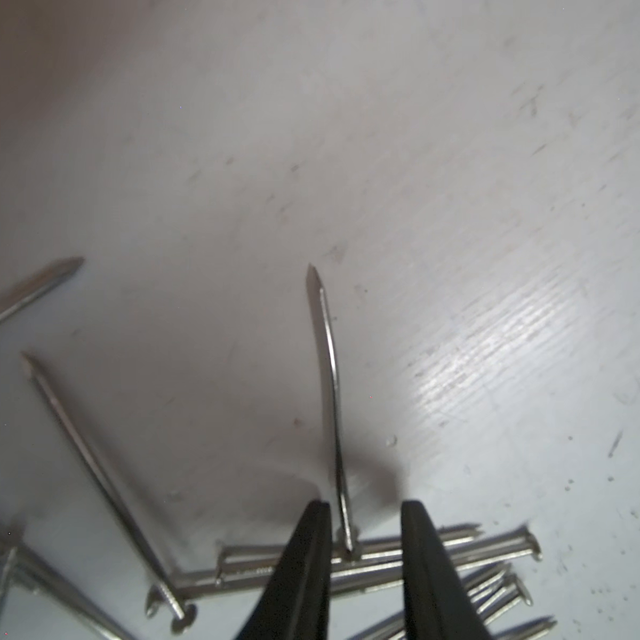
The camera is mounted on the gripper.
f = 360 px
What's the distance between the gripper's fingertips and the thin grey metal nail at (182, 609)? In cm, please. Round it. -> 6 centimeters
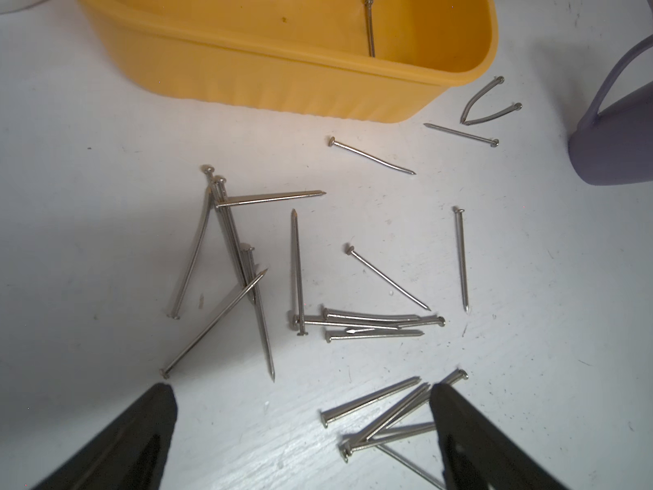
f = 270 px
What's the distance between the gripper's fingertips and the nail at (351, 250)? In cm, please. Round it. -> 11 centimeters
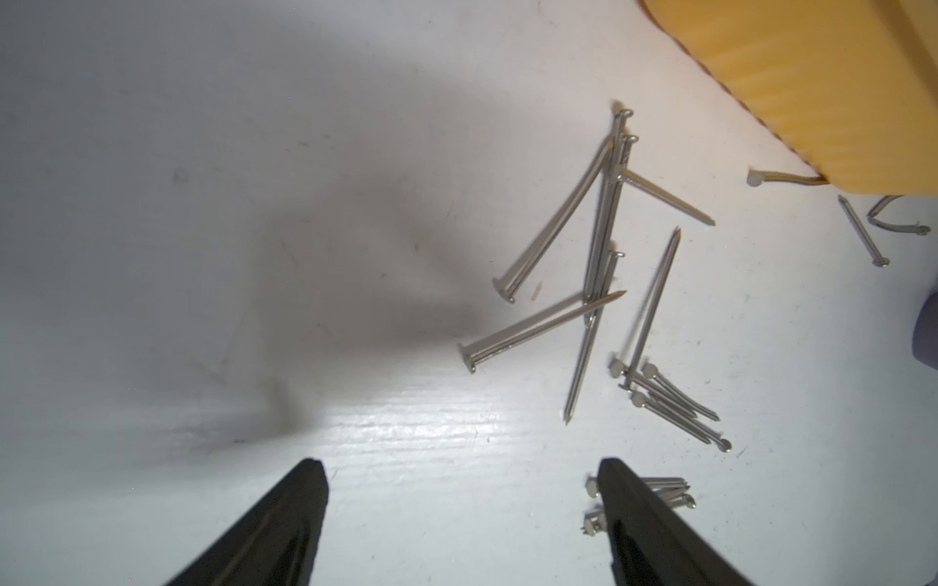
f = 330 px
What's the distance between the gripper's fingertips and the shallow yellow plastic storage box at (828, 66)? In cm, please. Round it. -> 18 centimeters
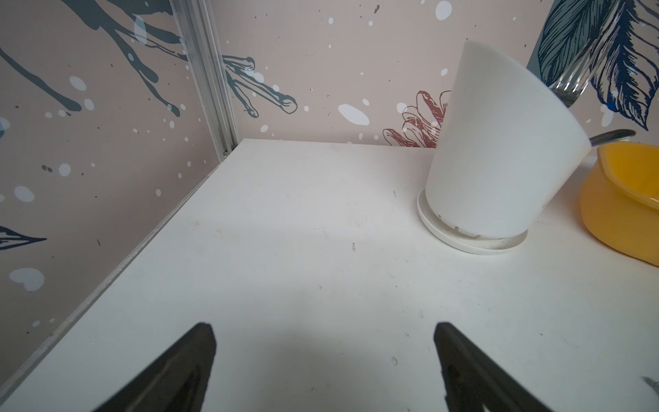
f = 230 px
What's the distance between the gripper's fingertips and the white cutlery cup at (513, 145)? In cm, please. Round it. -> 19 centimeters
